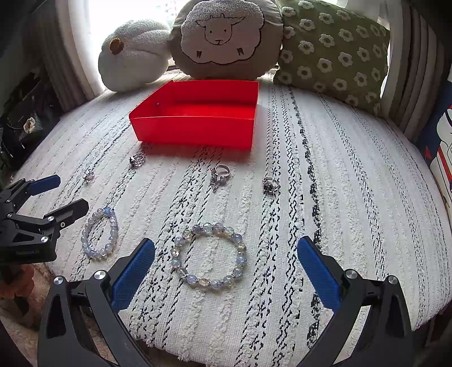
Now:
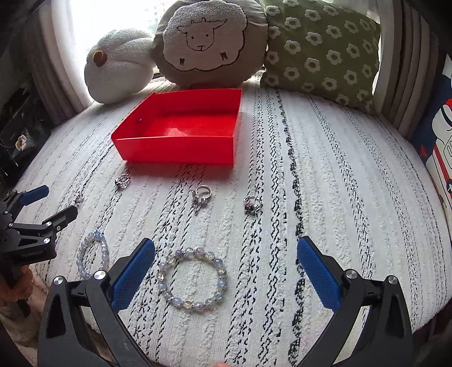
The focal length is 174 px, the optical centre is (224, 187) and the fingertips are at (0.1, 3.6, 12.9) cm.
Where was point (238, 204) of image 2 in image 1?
[256, 184]
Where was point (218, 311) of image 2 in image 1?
[236, 290]
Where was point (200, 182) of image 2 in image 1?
[218, 162]
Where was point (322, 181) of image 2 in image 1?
[334, 169]
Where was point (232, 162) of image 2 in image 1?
[250, 145]
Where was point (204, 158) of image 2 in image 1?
[222, 140]
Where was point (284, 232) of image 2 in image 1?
[302, 213]
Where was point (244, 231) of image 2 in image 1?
[262, 209]
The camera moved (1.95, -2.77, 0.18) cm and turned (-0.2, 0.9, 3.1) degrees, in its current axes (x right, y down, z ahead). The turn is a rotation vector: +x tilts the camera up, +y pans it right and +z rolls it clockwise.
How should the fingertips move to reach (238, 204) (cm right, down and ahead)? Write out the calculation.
Match in image 1: (256, 184)
Lens distortion: small
Without the rotation = (256, 184) rotated by (0.2, -0.9, -3.1) degrees = (253, 182)
Disparity in y = 182 − 204 = -22 px
Pixels from centre = 182 − 187 = -5 px
Depth = (focal length × move down − pixels from centre × move ahead) ÷ disparity = (174 × (-2.77) − (-5) × 0.18) ÷ (-22) = (-481.98 − (-0.9)) ÷ (-22) = -481.08 ÷ (-22) = 21.9 cm
Right of the camera = (x − centre x) × depth ÷ focal length = (238 − 224) × 21.9 ÷ 174 = 1.8 cm
Down from the camera = (y − centre y) × depth ÷ focal length = (204 − 187) × 21.9 ÷ 174 = 2.1 cm
From the fingertips = (right, down, depth) − fingertips = (1.8, 2.1, 21.9) − (0.1, 3.6, 12.9) = (1.7, -1.5, 9.0) cm
Is that point where the fingertips would close? no
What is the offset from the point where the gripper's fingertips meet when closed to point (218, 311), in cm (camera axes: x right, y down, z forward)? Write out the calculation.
Match in image 1: (236, 290)
Lens distortion: too large to triangulate
Depth by eye ≈ 13.8 cm
Right of the camera ≈ -0.6 cm
Down from the camera ≈ 12.1 cm
From the fingertips = (right, down, depth) − fingertips = (-0.6, 12.1, 13.8) − (0.1, 3.6, 12.9) = (-0.7, 8.5, 0.9) cm
Is that point where the fingertips would close? no
